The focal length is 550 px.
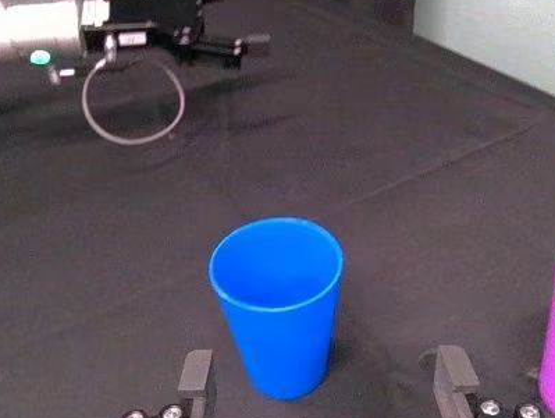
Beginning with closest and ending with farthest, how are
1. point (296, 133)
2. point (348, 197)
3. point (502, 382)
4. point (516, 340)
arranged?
point (502, 382) < point (516, 340) < point (348, 197) < point (296, 133)

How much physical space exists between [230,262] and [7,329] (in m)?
0.172

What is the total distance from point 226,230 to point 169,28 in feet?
0.553

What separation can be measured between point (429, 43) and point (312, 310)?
529 millimetres

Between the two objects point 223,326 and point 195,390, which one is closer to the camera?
point 195,390

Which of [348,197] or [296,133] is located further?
[296,133]

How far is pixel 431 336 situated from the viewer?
324 millimetres

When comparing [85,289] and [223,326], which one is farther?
[85,289]

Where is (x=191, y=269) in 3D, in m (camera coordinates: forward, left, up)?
(0.384, 0.060, -0.042)

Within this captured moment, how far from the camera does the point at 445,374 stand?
0.167 meters

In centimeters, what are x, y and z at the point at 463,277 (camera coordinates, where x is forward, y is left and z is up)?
(35.9, -12.3, -4.5)

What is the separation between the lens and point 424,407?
11.35 inches

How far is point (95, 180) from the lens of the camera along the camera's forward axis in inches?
18.99

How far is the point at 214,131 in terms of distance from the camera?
1.758 ft

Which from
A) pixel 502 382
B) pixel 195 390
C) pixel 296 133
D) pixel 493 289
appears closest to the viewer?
pixel 195 390

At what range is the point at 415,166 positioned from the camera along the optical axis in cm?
46.5

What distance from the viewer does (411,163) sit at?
0.469 metres

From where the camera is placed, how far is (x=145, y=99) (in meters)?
0.603

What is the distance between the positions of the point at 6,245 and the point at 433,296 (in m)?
0.315

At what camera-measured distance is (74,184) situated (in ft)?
1.577

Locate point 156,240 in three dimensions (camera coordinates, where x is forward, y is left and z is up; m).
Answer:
(0.412, 0.090, -0.023)

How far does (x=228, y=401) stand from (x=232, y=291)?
0.064m

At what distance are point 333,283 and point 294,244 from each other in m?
0.050
